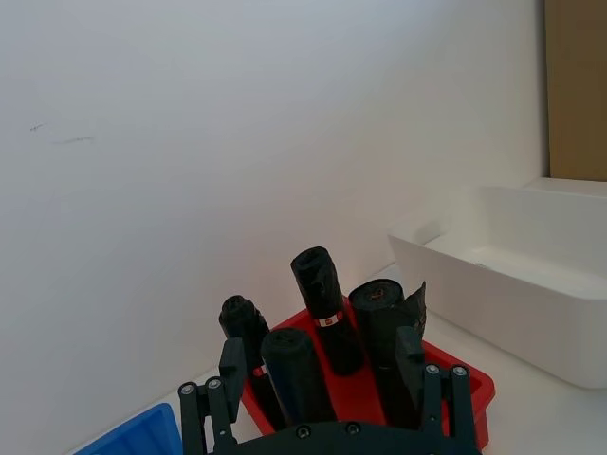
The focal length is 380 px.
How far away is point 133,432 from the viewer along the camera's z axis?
14.97 inches

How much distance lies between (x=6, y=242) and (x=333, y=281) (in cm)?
35.5

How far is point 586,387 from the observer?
13.65 inches

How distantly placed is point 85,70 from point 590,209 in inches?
24.11

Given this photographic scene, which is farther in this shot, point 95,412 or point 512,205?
point 512,205

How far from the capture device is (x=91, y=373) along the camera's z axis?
1.517 ft

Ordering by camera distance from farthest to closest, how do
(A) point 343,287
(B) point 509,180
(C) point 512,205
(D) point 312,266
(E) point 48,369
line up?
(B) point 509,180
(A) point 343,287
(C) point 512,205
(E) point 48,369
(D) point 312,266

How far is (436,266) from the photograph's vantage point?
1.492 feet

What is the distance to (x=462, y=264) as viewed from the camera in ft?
1.343

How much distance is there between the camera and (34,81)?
0.388 metres

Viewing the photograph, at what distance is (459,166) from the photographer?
0.711 metres

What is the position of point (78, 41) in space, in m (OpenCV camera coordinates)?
(-0.245, -0.196, 0.400)

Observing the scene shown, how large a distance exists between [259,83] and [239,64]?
35mm

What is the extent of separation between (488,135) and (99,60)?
0.677 meters

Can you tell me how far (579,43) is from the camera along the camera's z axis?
2.281ft

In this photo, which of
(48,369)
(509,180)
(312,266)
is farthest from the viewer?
(509,180)

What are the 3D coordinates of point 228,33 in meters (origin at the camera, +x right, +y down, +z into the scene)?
(-0.098, -0.239, 0.471)

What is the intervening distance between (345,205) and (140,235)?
30.6 centimetres

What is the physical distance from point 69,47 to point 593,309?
0.561m

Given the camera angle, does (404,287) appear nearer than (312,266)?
No

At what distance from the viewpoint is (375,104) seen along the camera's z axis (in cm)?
59.4

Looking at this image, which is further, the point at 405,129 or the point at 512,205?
the point at 405,129

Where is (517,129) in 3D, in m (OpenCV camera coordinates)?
(0.444, -0.195, 0.776)
